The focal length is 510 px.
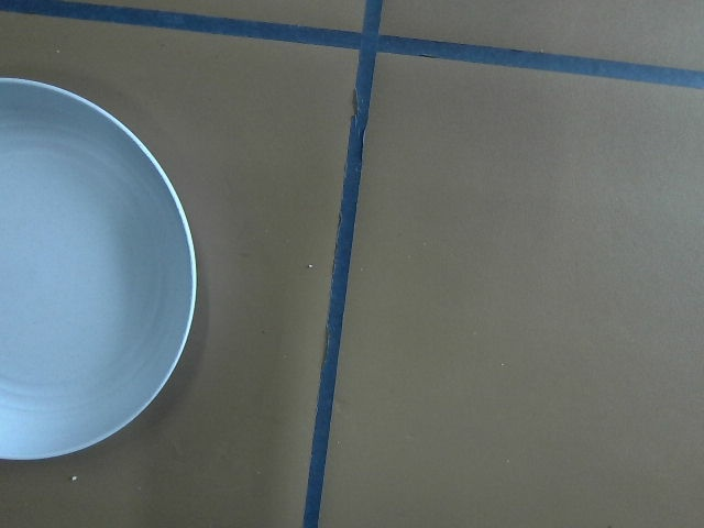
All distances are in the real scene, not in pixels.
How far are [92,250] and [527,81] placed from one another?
28.8cm

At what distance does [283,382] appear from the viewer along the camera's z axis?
330 mm

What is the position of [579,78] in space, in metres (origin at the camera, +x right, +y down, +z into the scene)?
(0.136, -0.111, 0.307)

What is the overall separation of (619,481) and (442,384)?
0.133m

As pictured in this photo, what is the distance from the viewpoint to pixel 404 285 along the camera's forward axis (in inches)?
12.68

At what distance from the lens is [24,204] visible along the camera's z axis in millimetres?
317

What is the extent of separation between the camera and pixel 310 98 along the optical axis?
0.312 m

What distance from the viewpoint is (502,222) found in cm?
31.6

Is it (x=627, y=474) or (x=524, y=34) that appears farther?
(x=627, y=474)

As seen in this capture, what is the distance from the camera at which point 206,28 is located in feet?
1.014

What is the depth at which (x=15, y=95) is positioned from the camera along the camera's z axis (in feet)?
0.963

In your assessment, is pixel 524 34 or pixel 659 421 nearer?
pixel 524 34

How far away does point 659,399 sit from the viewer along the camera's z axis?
12.82 inches

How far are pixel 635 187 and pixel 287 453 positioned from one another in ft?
0.910

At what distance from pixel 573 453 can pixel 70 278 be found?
341mm

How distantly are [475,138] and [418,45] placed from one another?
6.5 centimetres

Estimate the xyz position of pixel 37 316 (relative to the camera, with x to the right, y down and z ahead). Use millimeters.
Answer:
(-201, 34, 323)

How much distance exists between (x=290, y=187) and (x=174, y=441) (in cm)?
18.4

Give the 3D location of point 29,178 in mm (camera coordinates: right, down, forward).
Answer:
(-201, -52, 315)

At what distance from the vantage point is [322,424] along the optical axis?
33.2 centimetres
